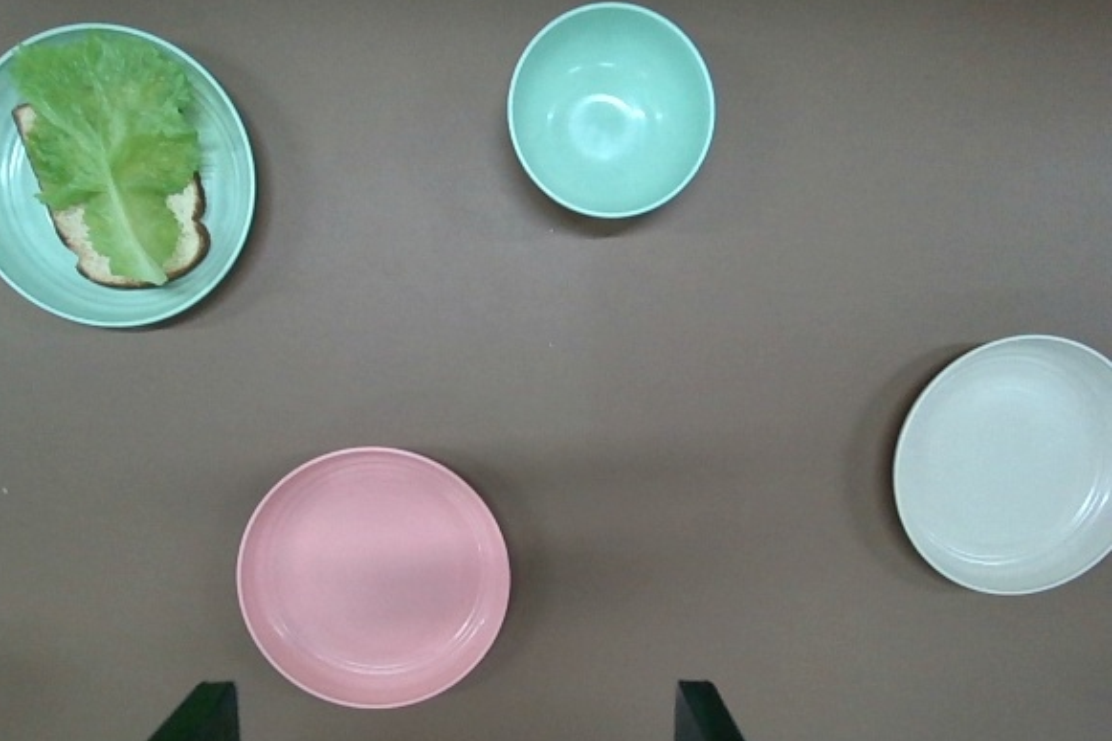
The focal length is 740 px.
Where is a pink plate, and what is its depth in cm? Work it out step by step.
Pixel: (374, 577)
Edge pixels: (236, 577), (510, 577)
Size in the image = 510 - 236 = 274 px
True size ≈ 19.9 cm
Distance from the camera = focal length · true size / size in the image = 740 · 19.9 / 274 = 53.7 cm
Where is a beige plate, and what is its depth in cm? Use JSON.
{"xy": [1013, 466], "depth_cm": 56.4}
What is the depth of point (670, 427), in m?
0.557
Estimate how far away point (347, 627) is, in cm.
56.7
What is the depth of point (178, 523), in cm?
55.4
